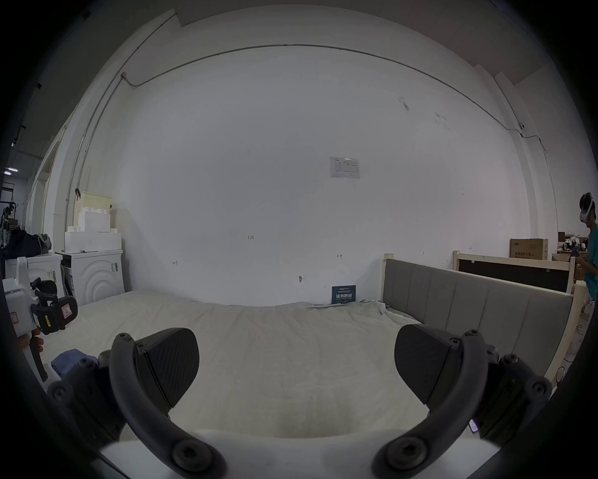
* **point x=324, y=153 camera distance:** 1.194 m
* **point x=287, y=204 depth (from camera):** 1.184 m
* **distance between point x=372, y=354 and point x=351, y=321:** 0.300 m
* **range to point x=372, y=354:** 0.526 m
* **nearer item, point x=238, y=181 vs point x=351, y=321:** point x=351, y=321
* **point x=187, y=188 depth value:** 1.148 m
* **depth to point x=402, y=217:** 1.218 m
